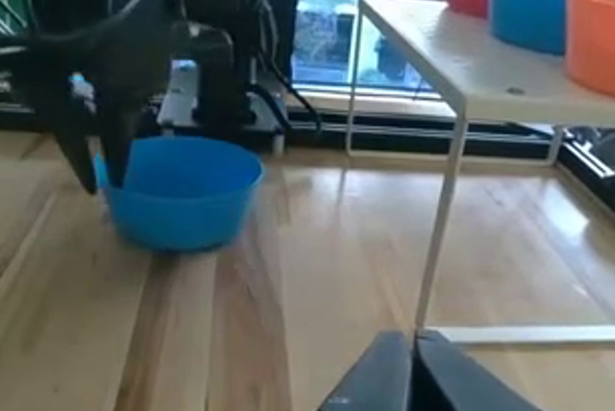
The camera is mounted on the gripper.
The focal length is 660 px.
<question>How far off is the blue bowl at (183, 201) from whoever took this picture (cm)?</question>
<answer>Around 43 cm.</answer>
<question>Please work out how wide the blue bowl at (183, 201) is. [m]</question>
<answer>About 0.10 m.</answer>
